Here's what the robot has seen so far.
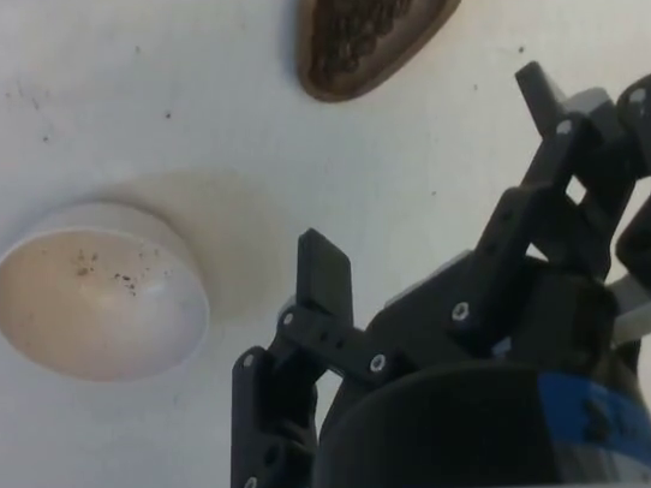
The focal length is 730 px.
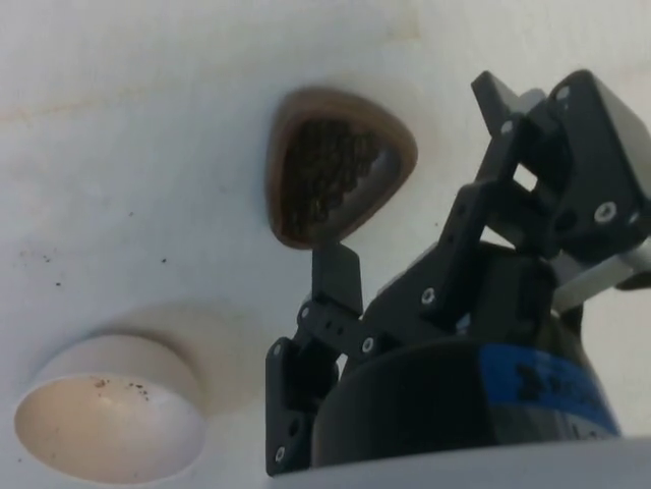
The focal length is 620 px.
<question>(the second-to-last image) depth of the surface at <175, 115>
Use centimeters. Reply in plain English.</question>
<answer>The camera is 39.6 centimetres from the surface at <175, 115>.</answer>
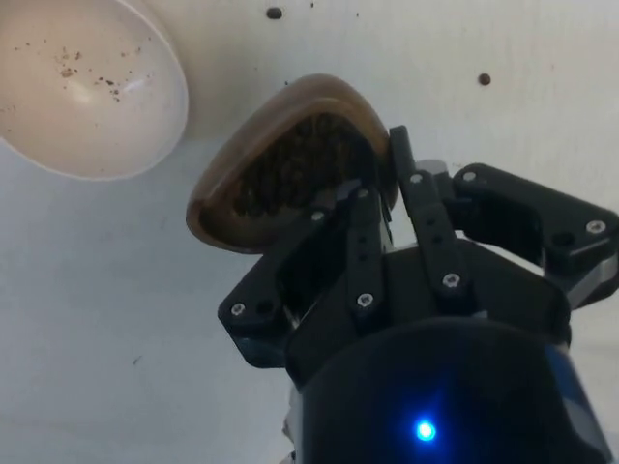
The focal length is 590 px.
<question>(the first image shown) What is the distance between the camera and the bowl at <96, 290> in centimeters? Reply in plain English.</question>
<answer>About 45.9 centimetres.</answer>
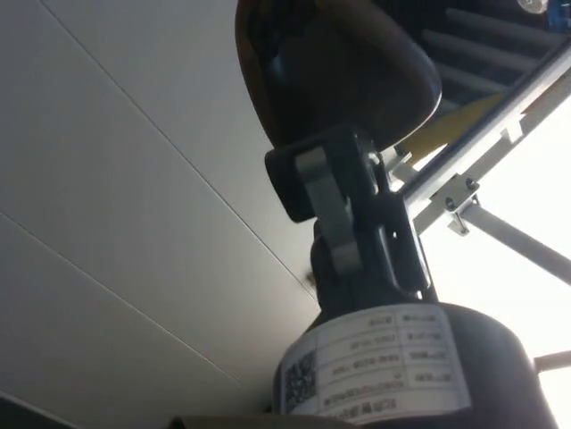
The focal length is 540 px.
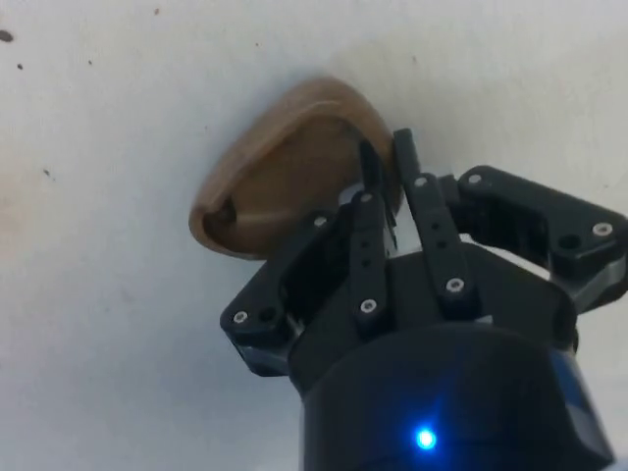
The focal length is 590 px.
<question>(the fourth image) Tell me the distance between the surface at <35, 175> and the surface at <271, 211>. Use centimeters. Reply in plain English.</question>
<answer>About 69.6 centimetres, straight-line.</answer>
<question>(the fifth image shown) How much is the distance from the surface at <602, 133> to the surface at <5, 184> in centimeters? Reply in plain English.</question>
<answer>The distance is about 28.7 centimetres.</answer>
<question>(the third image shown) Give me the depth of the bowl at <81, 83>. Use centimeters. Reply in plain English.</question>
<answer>Around 37.8 centimetres.</answer>
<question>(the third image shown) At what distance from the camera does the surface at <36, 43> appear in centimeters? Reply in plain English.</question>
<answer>I'd say 35.5 centimetres.</answer>
